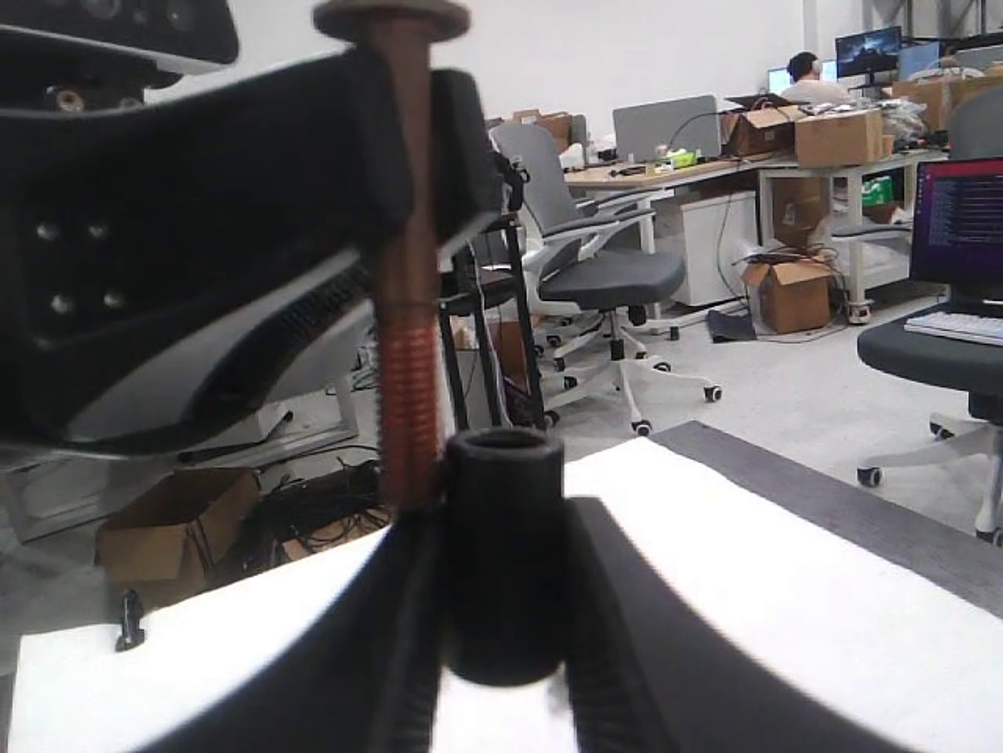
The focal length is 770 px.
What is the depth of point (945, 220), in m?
1.904
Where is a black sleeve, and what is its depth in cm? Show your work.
Pixel: (502, 549)
Edge pixels: (506, 427), (506, 687)
Size in pixels = 687 - 427 = 260 px
Real size ≈ 3.5 cm
Distance = focal length * real size / size in pixels = 770 * 3.5 / 260 = 10.4 cm
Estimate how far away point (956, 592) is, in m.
0.523
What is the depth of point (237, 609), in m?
0.647
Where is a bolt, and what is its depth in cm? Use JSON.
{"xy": [409, 330], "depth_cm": 10.3}
